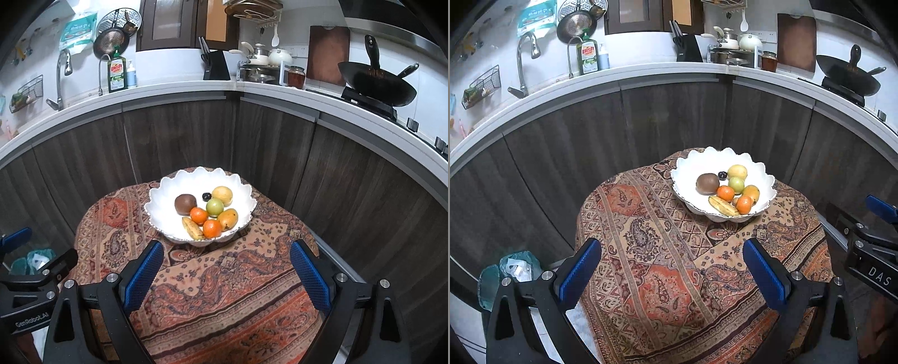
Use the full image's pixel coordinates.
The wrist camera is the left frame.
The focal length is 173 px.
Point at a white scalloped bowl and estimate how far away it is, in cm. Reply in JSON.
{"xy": [168, 193], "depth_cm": 49.1}
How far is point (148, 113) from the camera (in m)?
0.510
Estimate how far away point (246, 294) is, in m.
0.298
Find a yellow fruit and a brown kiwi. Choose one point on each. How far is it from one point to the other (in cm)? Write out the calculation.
Yellow fruit: at (222, 195), depth ≈ 47.0 cm
Brown kiwi: at (184, 204), depth ≈ 44.2 cm
Offset across the image ≈ 9.8 cm
Depth offset = 47.0 - 44.2 = 2.8 cm
Distance = sqrt(offset across the image^2 + depth offset^2) = sqrt(9.8^2 + 2.8^2) = 10.2 cm
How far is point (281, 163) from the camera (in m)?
0.531
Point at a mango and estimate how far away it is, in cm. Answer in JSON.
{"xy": [227, 219], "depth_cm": 40.9}
